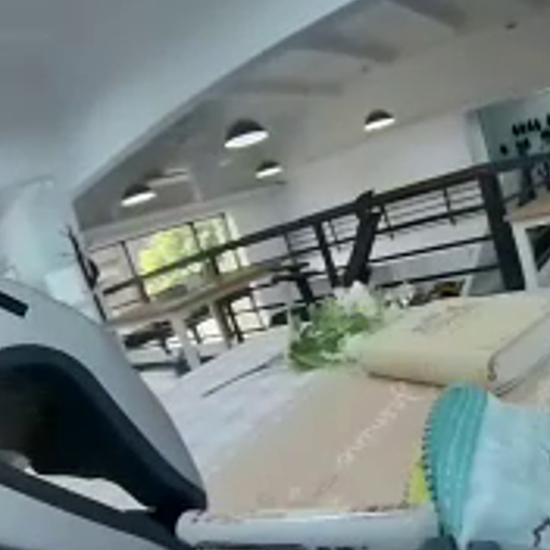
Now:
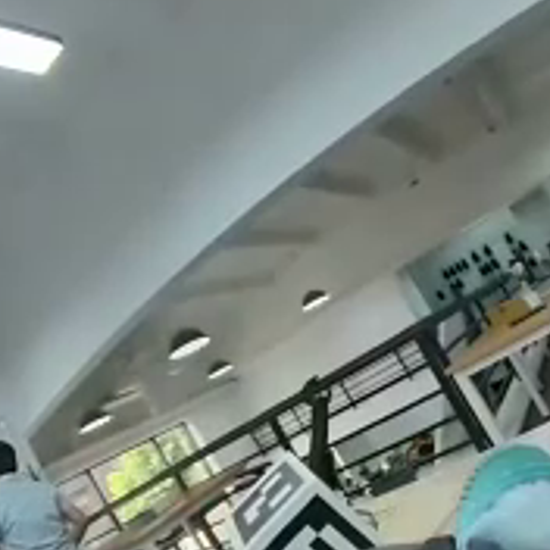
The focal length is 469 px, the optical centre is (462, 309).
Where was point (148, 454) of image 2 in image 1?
[183, 237]
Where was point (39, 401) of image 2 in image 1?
[85, 168]
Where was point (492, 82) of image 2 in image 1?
out of view
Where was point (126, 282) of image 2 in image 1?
[197, 61]
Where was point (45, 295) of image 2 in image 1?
[111, 61]
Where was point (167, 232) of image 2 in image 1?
[249, 17]
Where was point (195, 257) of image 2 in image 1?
[273, 48]
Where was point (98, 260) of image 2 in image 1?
[172, 34]
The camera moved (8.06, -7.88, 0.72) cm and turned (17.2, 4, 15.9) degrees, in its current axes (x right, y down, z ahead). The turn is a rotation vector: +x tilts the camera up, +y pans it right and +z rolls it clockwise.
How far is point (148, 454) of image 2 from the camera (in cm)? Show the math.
In image 1: (183, 237)
Lens distortion: too large to triangulate
Estimated depth ~ 448.2 cm
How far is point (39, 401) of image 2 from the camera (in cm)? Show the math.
In image 1: (85, 168)
Lens distortion: too large to triangulate
Estimated depth ~ 373.0 cm
